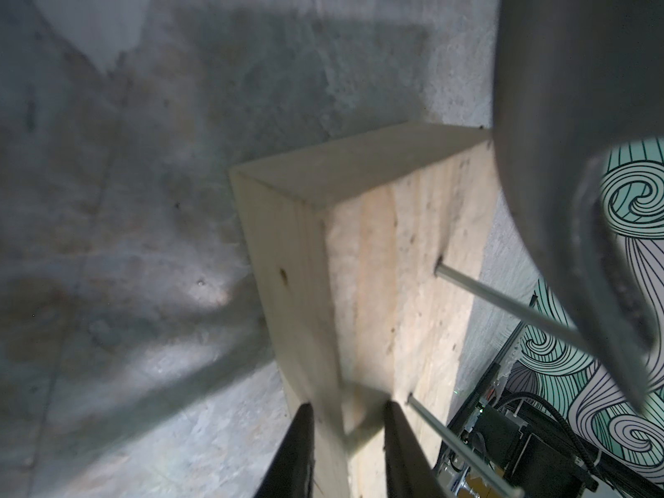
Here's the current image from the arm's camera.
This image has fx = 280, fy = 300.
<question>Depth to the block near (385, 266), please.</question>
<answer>6.5 cm</answer>
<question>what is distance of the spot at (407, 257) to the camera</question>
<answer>7.0 cm</answer>
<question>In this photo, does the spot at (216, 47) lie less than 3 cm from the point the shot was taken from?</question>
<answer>no</answer>
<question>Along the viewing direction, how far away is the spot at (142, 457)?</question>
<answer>8.2 cm</answer>
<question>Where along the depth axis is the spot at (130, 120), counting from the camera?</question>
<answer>5.7 cm</answer>
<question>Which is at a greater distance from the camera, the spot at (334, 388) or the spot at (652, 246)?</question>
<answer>the spot at (652, 246)</answer>
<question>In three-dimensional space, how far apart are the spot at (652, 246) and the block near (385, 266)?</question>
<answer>63.4 cm</answer>
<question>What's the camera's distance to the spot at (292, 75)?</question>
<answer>7.5 cm</answer>
